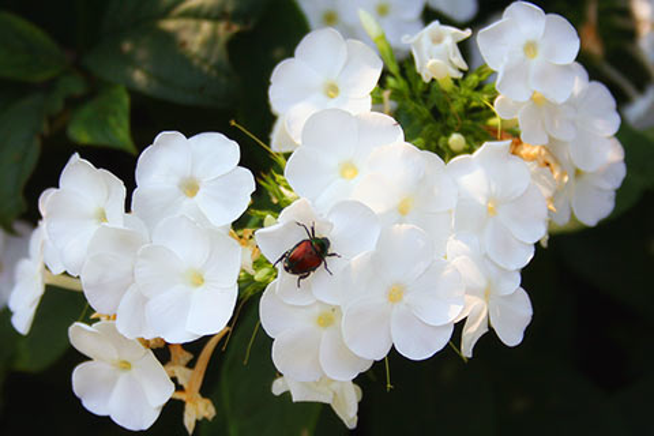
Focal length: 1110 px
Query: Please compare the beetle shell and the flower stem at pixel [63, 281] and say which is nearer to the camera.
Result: the beetle shell
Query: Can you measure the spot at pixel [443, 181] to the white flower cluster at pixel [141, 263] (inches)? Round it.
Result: 3 inches
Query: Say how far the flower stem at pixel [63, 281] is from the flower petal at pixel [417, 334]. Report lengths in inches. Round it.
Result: 4 inches
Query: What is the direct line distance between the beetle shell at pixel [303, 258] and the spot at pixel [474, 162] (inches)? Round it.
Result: 2 inches
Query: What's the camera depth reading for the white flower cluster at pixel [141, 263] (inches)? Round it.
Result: 10 inches
